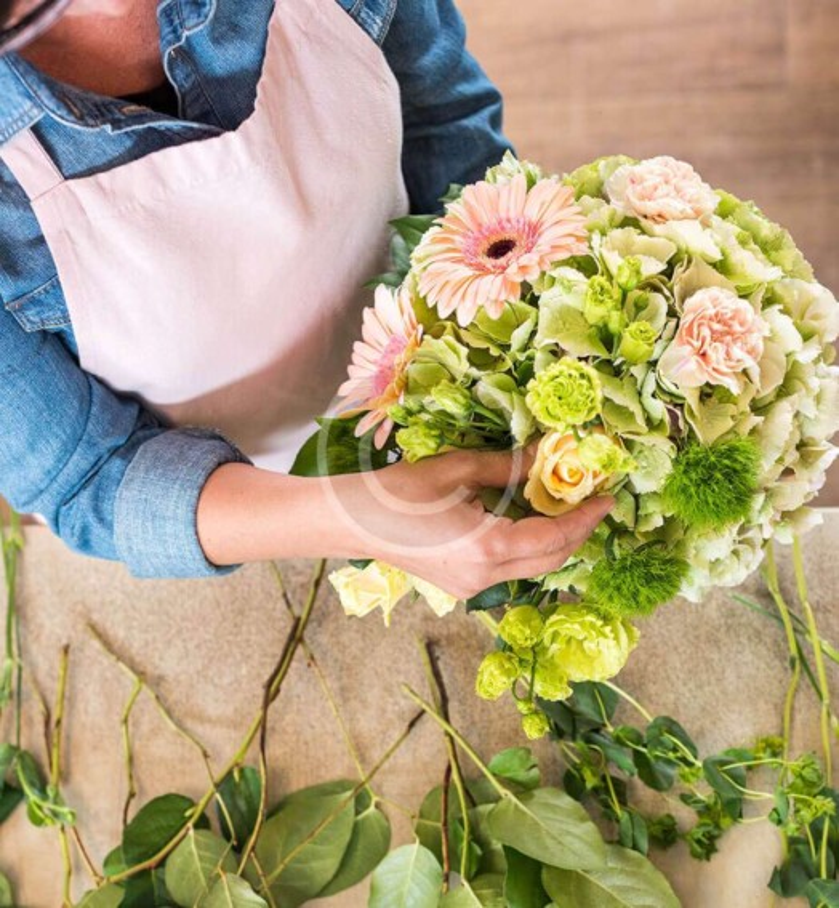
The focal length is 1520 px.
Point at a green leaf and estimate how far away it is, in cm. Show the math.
Pixel: (305, 841)
Edge pixels: (274, 899), (341, 782)
Size in pixels = sqrt((341 - 274)^2 + (899 - 782)^2) = 135 px
Physical size: about 10.0 cm
Distance = focal length * physical size / size in pixels = 1520 * 10.0 / 135 = 112.6 cm
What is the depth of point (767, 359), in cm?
89.8
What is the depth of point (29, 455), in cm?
103.2
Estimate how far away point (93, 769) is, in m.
1.19
